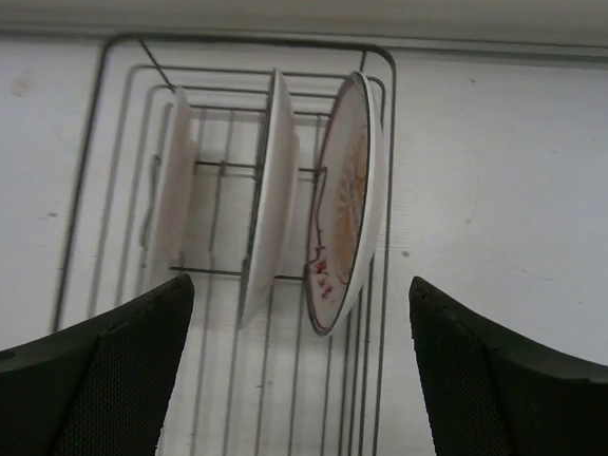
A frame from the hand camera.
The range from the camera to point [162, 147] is 45.4 cm.
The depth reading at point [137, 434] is 10.6 cm.
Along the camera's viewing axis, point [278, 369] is 40.3 cm out.
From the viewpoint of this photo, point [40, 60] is 48.4 cm away.
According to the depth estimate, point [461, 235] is 41.6 cm from the camera.
